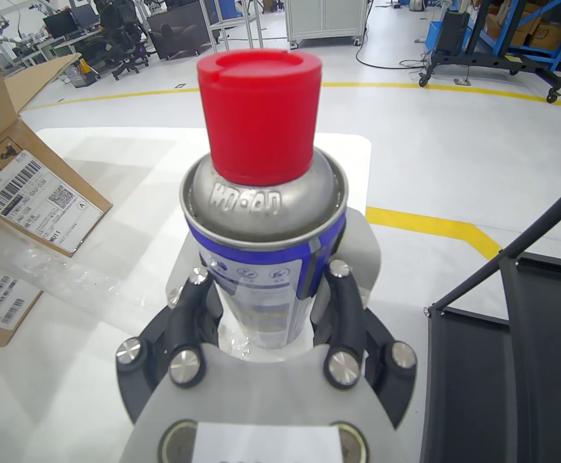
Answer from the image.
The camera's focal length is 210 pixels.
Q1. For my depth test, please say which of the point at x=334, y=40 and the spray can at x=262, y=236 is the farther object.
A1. the point at x=334, y=40

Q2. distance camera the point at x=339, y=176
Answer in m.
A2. approximately 0.08 m

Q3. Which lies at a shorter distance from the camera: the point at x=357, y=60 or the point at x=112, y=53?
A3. the point at x=357, y=60

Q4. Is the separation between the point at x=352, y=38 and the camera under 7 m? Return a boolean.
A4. true

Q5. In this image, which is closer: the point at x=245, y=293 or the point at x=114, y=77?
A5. the point at x=245, y=293

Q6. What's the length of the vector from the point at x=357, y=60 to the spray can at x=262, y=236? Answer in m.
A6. approximately 2.91 m

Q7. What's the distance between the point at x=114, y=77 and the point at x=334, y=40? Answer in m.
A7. approximately 3.77 m

